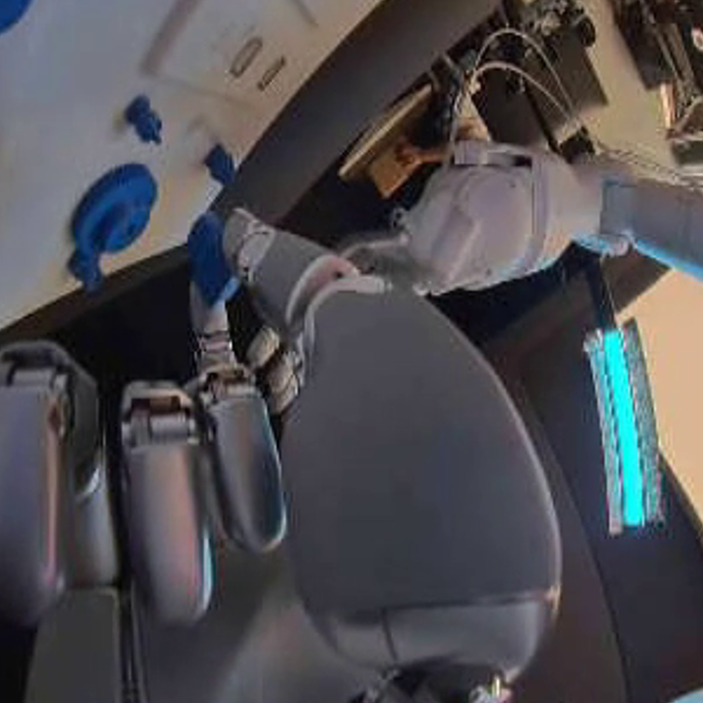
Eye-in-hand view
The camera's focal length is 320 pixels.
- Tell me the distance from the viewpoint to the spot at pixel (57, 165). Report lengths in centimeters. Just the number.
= 9.4
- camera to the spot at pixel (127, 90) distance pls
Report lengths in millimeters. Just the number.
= 101
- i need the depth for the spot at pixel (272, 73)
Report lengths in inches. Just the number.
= 7.2
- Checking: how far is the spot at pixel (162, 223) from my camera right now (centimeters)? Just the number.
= 24.3
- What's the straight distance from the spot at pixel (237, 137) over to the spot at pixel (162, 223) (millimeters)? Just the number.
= 94
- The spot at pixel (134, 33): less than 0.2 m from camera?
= Yes.
